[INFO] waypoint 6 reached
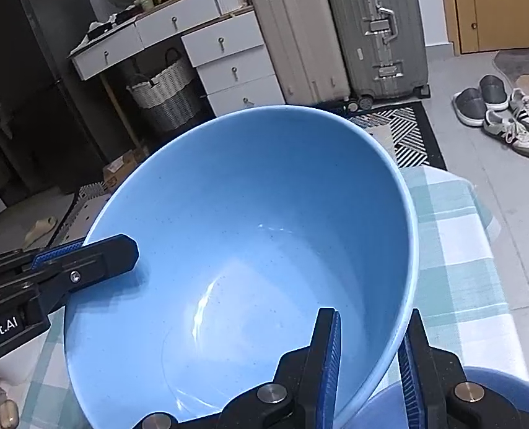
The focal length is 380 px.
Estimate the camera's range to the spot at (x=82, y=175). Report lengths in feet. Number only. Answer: 7.7
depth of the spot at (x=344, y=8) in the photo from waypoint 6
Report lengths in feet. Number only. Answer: 4.8
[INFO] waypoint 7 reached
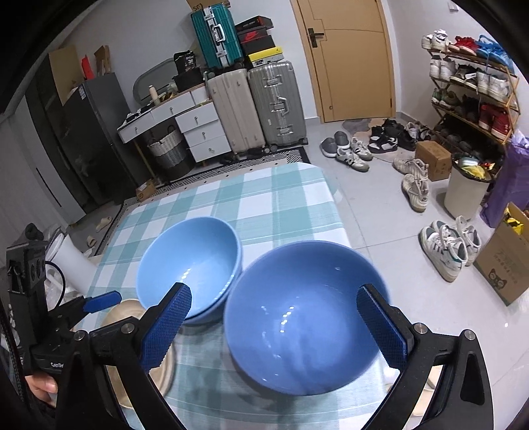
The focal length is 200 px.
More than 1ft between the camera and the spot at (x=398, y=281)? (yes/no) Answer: Yes.
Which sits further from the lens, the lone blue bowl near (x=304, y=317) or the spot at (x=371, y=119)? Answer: spot at (x=371, y=119)
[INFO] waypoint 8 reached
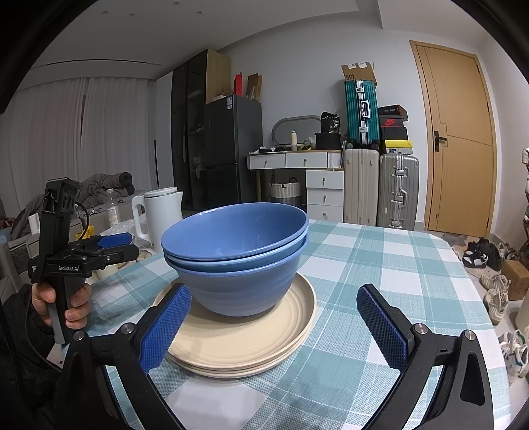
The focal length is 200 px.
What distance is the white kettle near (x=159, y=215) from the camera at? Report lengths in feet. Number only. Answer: 2.2
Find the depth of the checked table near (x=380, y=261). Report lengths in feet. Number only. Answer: 1.3
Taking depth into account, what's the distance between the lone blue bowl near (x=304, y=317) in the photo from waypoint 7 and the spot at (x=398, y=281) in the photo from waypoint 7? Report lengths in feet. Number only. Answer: 2.3
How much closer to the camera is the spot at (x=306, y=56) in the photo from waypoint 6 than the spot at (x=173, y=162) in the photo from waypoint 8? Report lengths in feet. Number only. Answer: 4.4
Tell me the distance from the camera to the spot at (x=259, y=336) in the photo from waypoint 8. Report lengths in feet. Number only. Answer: 0.7
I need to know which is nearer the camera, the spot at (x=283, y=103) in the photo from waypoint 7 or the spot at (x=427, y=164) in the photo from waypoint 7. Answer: spot at (x=427, y=164) in the photo from waypoint 7
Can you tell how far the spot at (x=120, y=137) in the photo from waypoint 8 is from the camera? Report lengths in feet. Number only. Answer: 8.2
